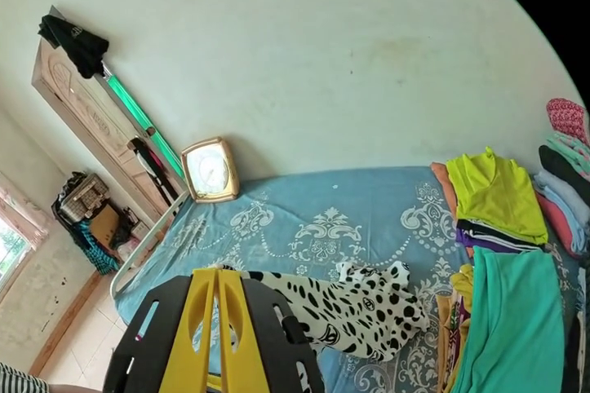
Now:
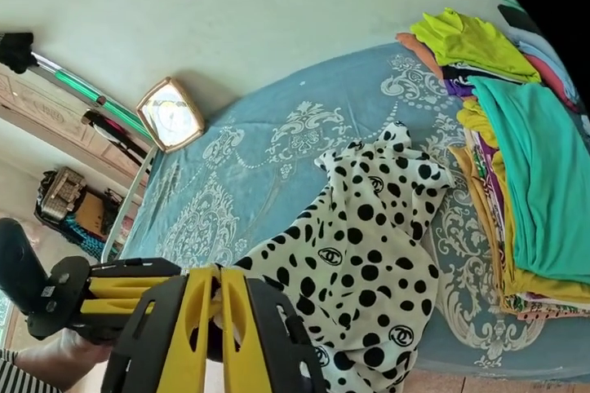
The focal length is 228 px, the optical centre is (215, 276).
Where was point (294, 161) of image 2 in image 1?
[310, 264]
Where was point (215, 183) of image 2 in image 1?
[236, 256]
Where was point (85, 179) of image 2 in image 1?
[109, 192]
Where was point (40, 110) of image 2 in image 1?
[90, 115]
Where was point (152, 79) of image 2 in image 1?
[204, 132]
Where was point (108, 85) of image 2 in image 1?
[162, 121]
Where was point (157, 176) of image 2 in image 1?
[182, 221]
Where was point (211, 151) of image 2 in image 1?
[239, 221]
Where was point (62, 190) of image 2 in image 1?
[85, 195]
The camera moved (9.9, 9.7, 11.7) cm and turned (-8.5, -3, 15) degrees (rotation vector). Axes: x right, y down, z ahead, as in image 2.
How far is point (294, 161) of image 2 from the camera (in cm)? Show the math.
In image 1: (310, 264)
Lens distortion: too large to triangulate
Estimated depth ≈ 58.0 cm
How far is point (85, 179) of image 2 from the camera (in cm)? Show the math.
In image 1: (109, 192)
Lens distortion: too large to triangulate
Estimated depth ≈ 216.6 cm
